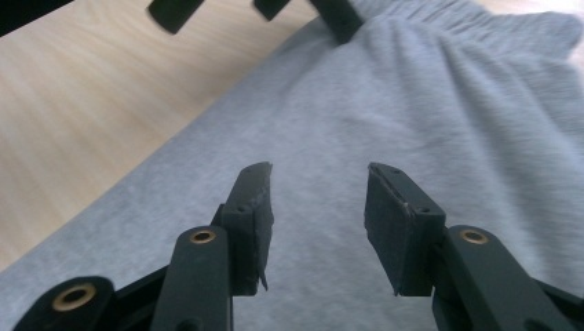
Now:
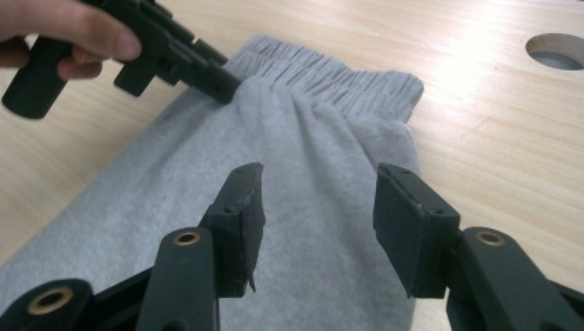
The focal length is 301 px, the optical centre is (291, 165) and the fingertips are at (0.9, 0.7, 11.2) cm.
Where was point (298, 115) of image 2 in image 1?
[443, 49]
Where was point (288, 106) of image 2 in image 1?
[431, 41]
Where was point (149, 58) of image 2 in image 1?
out of view
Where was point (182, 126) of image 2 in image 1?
[303, 58]
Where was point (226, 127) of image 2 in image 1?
[356, 60]
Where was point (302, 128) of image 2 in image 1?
[449, 62]
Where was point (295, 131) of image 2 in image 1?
[443, 63]
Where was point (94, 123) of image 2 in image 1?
[202, 54]
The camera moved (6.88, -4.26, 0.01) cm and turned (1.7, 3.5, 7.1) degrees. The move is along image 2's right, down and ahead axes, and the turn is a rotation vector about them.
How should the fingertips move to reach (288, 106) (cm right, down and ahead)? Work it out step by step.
In image 1: (431, 41)
Lens distortion: small
Corrected for the turn = (431, 41) rotated by (-1.7, -3.5, -7.1) degrees = (393, 40)
Shift in x = 393 - 288 = 105 px
Pixels from centre = 393 - 291 = 102 px
Depth = (focal length × move right - pixels from centre × move ahead) / shift = (301 × 6.88 - 102 × 0.01) / 105 = (2070.88 - 1.02) / 105 = 2069.86 / 105 = 19.7 cm
Right of the camera = (x - centre x) × depth / focal length = (288 - 291) × 19.7 / 301 = -0.2 cm
Down from the camera = (y - centre y) × depth / focal length = (106 - 165) × 19.7 / 301 = -3.9 cm
Offset = (right, down, depth) - fingertips = (-0.2, -3.9, 19.7) - (0.9, 0.7, 11.2) = (-1.1, -4.6, 8.5) cm
Between the fingers? no
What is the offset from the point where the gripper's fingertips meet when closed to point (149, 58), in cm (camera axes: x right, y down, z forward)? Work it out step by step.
In image 1: out of view, so can't triangulate
Depth ≈ 17.5 cm
Right of the camera = (x - centre x) × depth / focal length = (149 - 291) × 17.5 / 301 = -8.3 cm
Down from the camera = (y - centre y) × depth / focal length = (58 - 165) × 17.5 / 301 = -6.2 cm
Offset = (right, down, depth) - fingertips = (-8.3, -6.2, 17.5) - (0.9, 0.7, 11.2) = (-9.2, -6.9, 6.3) cm
Between the fingers? no
